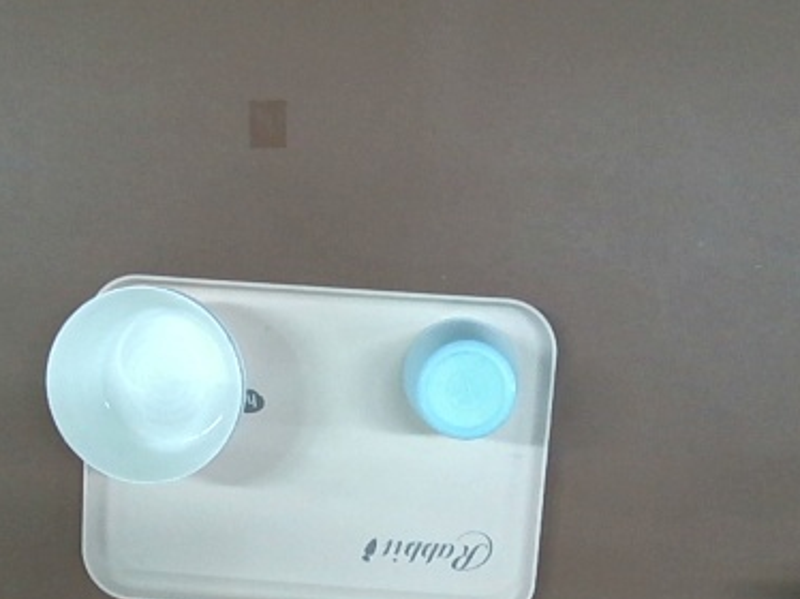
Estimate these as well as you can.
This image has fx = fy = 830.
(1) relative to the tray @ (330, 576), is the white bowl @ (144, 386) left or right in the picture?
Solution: left
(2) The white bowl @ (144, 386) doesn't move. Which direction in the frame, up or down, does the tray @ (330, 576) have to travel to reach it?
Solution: up
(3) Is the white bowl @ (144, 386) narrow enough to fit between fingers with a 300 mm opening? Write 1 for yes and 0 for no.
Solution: 1
